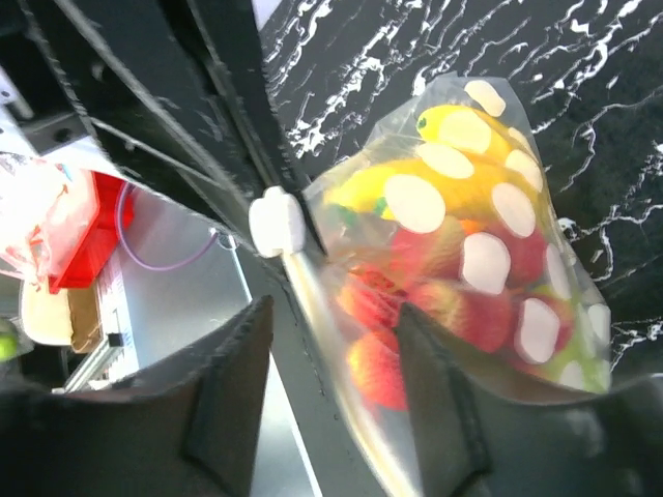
Quick one: depth of the slider? Round it. Answer: About 12 centimetres from the camera.
How far away does the spot at [54, 440] sit from the point where this was shot? Round it. Answer: Looks like 4 centimetres.
How much distance separates the camera from the spot at [140, 15]? Round it. Answer: The camera is 9 centimetres from the spot at [140, 15].
